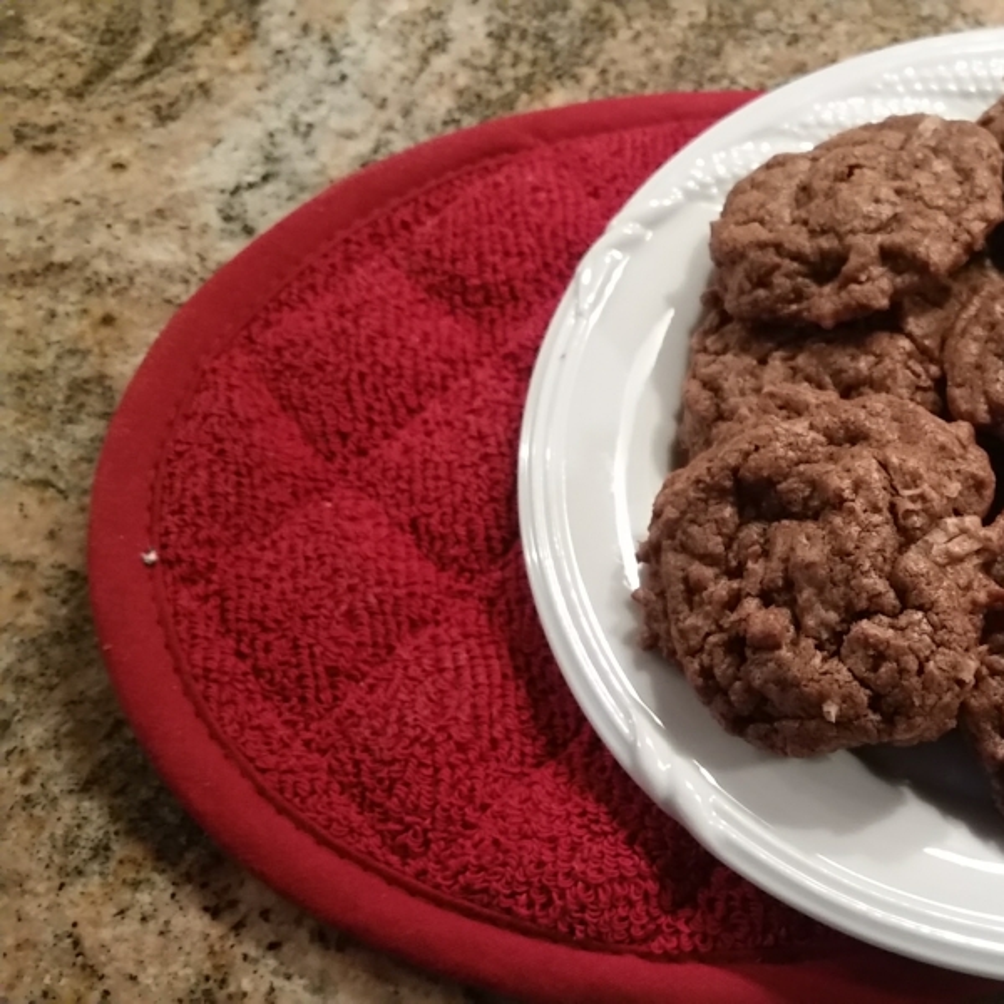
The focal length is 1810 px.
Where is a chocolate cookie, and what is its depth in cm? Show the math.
Location: (824, 576)
Opposite edges: (717, 717), (941, 422)
Apparent size = sqrt((941 - 717)^2 + (717 - 422)^2) = 370 px
Real size ≈ 7.0 cm
Depth = focal length * real size / apparent size = 1810 * 7.0 / 370 = 34.2 cm
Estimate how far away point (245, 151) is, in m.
0.469
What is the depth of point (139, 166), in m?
0.465
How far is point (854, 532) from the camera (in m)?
0.339
